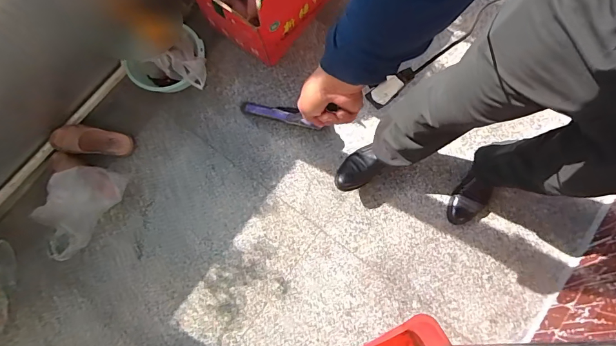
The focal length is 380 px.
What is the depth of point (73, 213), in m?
1.09
